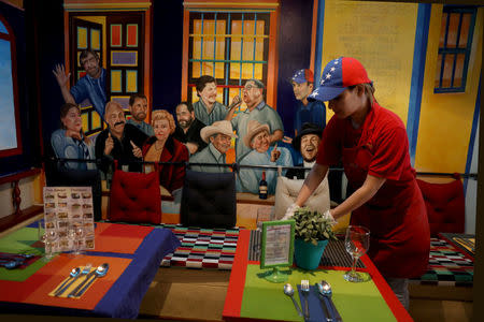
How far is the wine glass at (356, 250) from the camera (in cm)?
158.3
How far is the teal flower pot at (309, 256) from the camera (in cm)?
159.7
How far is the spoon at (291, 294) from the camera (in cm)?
141.2
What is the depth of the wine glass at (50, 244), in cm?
184.4
